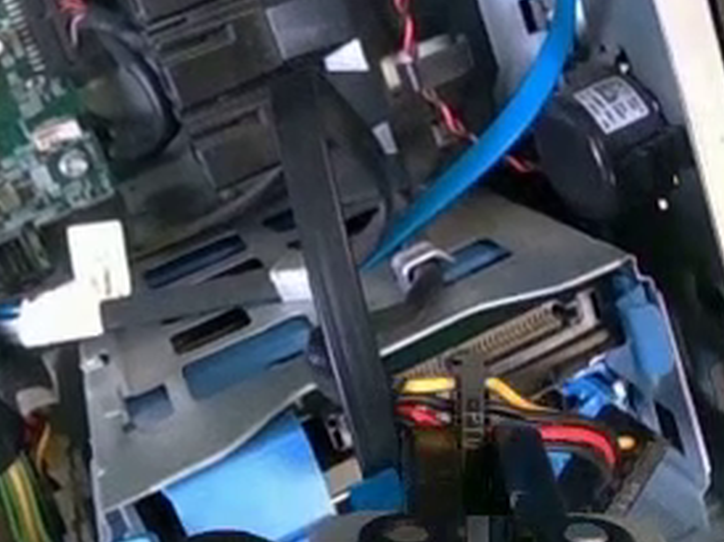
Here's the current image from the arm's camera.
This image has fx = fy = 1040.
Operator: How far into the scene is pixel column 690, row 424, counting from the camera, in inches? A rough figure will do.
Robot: 9 inches.
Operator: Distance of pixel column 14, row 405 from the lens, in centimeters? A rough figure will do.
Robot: 26 centimeters.
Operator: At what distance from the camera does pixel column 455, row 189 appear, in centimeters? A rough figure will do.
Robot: 24 centimeters.
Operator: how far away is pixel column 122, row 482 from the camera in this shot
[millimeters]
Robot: 194 millimeters.
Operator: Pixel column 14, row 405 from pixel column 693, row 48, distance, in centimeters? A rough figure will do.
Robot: 18 centimeters.
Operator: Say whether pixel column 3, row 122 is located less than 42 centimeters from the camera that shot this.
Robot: Yes.
